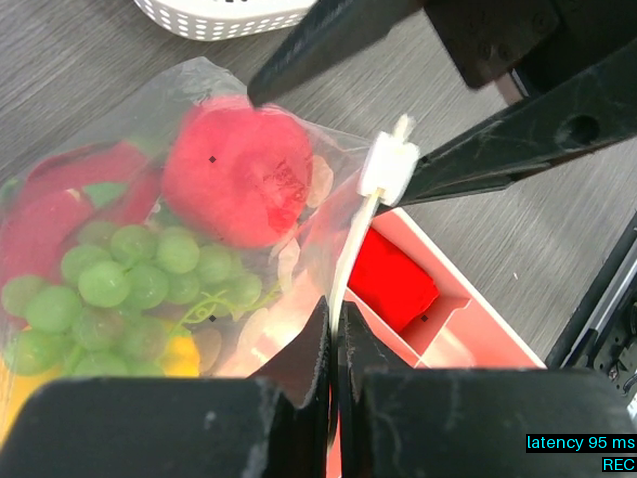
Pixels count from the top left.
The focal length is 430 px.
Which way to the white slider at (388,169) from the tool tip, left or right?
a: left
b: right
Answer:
b
